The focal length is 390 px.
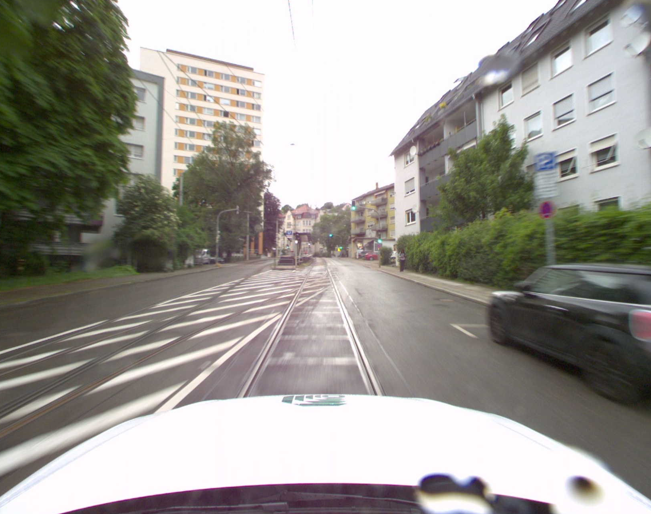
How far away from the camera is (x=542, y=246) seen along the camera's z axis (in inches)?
495

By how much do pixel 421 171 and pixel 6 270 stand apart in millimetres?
30330

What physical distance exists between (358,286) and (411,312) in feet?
24.2

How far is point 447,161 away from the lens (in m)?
29.7

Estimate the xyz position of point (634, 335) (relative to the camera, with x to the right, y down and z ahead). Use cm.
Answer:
(302, 76, 397)

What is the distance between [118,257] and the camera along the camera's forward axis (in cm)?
3017

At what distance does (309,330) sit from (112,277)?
59.9 feet

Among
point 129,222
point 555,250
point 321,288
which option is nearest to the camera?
point 555,250

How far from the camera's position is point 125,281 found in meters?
19.3

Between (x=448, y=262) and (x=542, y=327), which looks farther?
(x=448, y=262)

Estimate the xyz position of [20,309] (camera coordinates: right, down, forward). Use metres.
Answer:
(-8.95, 1.50, 10.95)

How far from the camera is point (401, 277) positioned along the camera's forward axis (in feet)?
77.6

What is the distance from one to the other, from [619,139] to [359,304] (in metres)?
14.8

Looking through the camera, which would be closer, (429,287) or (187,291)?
(187,291)

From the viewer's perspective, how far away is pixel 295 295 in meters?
13.8

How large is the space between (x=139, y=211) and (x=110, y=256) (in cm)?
647

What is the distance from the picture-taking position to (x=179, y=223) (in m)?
34.1

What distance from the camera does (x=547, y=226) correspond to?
39.3 ft

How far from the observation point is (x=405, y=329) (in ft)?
25.2

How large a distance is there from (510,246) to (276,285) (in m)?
9.52

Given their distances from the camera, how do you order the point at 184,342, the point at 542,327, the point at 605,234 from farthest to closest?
the point at 605,234 → the point at 184,342 → the point at 542,327

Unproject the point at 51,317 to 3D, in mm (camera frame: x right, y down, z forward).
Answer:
(-6718, 1464, 9198)

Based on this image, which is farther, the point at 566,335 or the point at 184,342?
the point at 184,342
